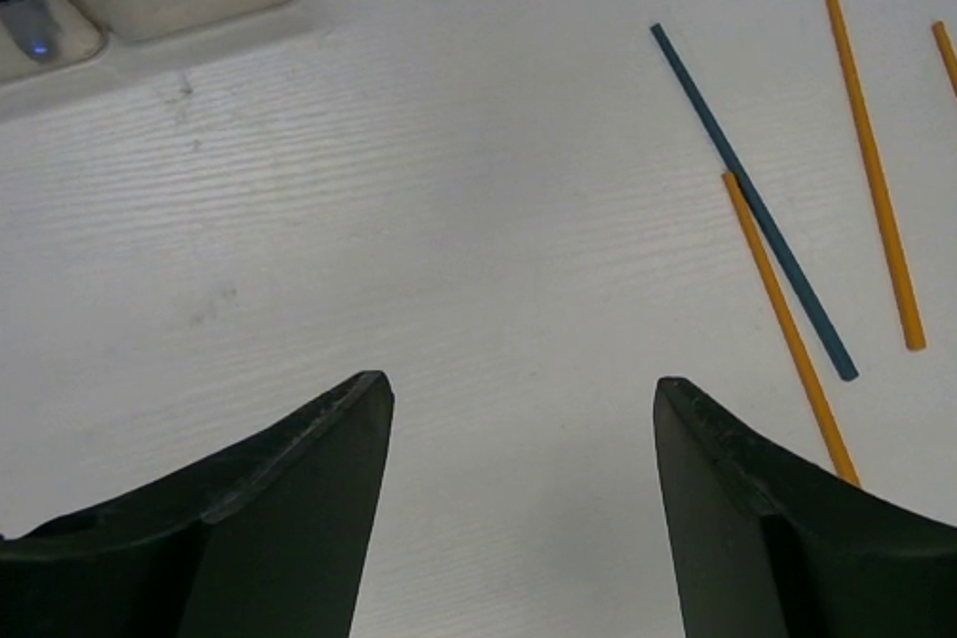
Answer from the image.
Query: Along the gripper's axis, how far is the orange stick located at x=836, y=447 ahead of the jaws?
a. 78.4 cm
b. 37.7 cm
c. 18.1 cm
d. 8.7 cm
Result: d
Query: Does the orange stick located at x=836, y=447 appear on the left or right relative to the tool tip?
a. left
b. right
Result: b
